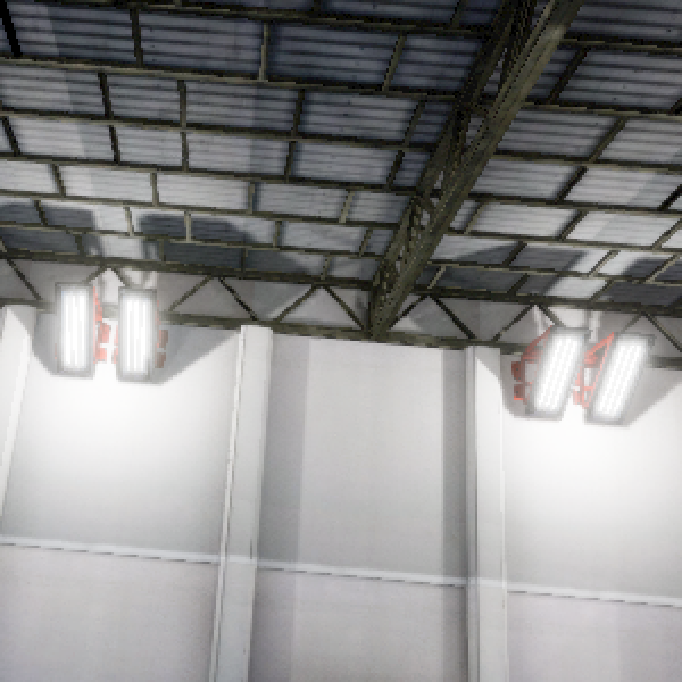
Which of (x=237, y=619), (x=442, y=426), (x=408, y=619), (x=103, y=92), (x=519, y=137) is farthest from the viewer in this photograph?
(x=442, y=426)

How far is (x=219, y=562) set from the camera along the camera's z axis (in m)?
11.0

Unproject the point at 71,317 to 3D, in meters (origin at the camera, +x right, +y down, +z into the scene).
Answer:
(-4.38, -0.38, 11.28)

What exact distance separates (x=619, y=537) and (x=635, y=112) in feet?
21.7

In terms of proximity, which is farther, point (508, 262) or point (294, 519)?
point (508, 262)

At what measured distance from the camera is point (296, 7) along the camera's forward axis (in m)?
7.90

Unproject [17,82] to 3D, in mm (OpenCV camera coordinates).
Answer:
(-4014, -3161, 8735)

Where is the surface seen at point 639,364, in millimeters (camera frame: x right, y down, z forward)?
(4655, 464, 12693)

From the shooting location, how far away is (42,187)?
1074cm

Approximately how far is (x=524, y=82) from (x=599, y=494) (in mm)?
7649

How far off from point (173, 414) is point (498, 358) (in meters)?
5.60

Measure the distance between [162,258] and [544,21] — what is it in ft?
24.8

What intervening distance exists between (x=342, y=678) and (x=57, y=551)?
4800mm

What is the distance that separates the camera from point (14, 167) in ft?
33.7

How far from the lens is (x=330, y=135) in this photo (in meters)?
9.75

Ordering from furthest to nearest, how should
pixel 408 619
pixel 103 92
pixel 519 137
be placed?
pixel 408 619
pixel 519 137
pixel 103 92

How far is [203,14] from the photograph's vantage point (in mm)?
7832

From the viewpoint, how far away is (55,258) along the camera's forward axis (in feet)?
41.0

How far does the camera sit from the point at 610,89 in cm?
913

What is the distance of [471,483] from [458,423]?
1.06 meters

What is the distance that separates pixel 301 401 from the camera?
1230 centimetres

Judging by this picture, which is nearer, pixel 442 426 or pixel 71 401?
pixel 71 401
